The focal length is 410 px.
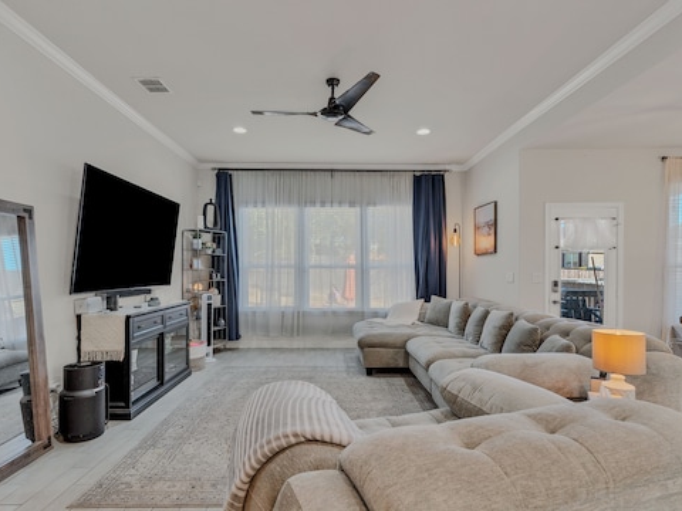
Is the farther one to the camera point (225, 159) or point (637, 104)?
point (225, 159)

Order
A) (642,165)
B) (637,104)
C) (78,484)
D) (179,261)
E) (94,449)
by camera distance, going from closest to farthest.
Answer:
(78,484) < (94,449) < (637,104) < (642,165) < (179,261)

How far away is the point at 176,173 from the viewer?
533cm

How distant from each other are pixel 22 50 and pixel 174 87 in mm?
1080

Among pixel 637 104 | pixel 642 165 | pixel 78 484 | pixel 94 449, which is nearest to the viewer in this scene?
pixel 78 484

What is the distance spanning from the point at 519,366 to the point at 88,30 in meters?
3.41

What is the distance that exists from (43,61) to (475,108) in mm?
3667

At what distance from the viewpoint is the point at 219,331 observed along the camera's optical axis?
236 inches

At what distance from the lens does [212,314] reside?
18.0 ft

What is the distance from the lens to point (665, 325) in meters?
4.51

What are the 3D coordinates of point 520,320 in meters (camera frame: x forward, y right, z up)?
(3.52, 1.54, -0.56)

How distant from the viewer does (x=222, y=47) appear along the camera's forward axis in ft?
9.42

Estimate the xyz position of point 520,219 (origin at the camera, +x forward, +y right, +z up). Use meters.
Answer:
(4.61, 2.02, 0.41)

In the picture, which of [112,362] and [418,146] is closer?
[112,362]

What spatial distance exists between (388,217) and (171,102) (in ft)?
11.4

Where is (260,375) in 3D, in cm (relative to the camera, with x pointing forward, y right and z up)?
(462, -92, -138)

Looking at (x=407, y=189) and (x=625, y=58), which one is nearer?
(x=625, y=58)

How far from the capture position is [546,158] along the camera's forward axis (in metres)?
4.59

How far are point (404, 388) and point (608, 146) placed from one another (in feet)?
11.3

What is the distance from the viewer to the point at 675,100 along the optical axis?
3.26 m

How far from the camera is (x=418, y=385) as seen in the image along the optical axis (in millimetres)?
4199

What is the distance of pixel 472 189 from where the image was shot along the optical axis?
611 cm

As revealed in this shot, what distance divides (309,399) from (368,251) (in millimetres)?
4932
